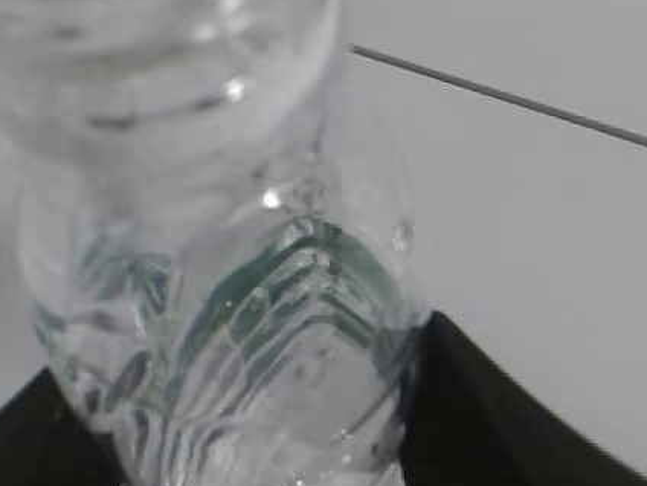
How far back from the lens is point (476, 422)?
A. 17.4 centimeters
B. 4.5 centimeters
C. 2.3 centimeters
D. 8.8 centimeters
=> D
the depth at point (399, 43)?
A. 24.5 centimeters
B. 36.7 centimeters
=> B
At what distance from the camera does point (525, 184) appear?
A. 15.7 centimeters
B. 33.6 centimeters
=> B
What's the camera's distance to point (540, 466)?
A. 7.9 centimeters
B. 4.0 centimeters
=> A
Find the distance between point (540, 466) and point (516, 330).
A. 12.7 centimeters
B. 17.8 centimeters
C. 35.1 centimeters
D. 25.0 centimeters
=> D
